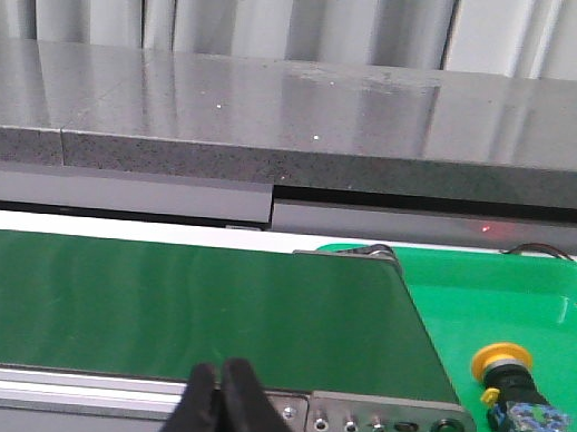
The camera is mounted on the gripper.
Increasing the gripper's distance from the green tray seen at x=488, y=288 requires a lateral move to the left.
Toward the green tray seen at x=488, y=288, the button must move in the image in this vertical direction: up.
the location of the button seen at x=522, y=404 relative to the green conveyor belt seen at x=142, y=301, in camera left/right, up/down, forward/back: 0.227 metres to the right, 0.060 metres down and 0.007 metres back
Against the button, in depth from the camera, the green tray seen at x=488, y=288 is farther.
